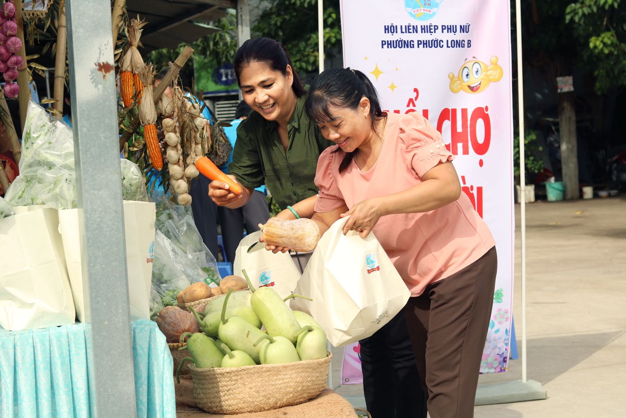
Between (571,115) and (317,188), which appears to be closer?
(317,188)

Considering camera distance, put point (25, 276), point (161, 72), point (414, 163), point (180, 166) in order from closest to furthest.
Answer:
1. point (25, 276)
2. point (414, 163)
3. point (180, 166)
4. point (161, 72)

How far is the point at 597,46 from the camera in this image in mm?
11133

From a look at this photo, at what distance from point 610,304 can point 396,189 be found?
403cm

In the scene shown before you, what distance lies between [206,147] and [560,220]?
9437 mm

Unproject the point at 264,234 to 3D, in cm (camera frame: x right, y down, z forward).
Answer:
(-16, 9, 204)

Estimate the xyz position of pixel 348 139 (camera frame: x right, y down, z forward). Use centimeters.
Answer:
(12, -23, 200)

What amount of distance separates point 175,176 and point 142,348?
3.44ft

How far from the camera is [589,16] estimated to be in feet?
37.2

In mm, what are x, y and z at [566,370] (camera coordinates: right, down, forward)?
(1622, 1036, 3873)

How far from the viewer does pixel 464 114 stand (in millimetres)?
3314

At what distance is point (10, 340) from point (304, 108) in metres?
1.37

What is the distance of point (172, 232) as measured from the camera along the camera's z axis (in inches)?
113

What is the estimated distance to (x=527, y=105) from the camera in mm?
15000

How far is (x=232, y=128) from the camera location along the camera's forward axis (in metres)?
4.93

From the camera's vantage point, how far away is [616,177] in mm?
13609

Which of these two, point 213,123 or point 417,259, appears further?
point 213,123

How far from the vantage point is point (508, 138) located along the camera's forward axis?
3.36m

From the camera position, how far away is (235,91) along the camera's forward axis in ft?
40.0

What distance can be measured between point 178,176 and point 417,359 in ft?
3.91

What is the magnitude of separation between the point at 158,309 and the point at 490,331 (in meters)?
1.98

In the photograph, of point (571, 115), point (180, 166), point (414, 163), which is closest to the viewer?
point (414, 163)

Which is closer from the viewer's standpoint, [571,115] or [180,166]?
[180,166]
